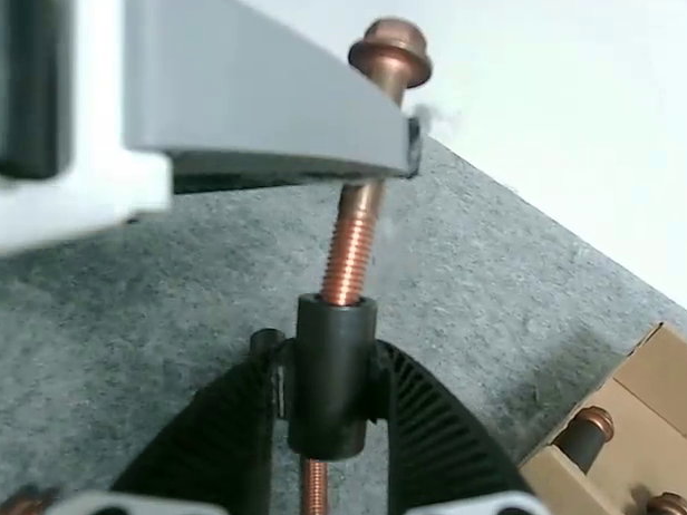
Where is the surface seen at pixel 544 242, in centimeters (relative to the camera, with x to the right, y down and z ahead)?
(16.8, -1.3, 41.7)

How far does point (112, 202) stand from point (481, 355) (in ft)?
0.875

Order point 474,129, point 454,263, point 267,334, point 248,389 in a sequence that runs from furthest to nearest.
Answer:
point 474,129, point 454,263, point 267,334, point 248,389

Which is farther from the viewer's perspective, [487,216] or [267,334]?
[487,216]

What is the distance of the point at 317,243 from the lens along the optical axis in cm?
32.4

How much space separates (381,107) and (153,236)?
0.722 ft

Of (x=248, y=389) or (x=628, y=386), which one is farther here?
(x=628, y=386)

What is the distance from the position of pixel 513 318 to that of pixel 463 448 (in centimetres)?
25.7

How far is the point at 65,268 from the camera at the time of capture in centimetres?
25.0

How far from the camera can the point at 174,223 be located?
11.70 inches

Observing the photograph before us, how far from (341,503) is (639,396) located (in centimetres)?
20.7

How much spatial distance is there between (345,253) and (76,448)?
143 millimetres

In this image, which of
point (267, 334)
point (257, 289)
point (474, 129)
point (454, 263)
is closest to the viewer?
point (267, 334)

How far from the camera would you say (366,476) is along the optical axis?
0.701 ft

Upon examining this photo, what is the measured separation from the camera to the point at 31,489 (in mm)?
175

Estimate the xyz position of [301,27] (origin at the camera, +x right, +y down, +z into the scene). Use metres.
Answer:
(-0.047, -0.261, 0.573)

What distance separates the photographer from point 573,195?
0.437 m

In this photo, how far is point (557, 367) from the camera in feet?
0.998

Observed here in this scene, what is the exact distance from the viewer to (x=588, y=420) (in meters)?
0.255

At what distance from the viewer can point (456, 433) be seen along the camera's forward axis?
3.62 inches

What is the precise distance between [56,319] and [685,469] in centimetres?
33.0

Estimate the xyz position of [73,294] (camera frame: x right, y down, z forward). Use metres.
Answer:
(-0.126, 0.017, 0.240)

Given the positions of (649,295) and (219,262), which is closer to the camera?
(219,262)
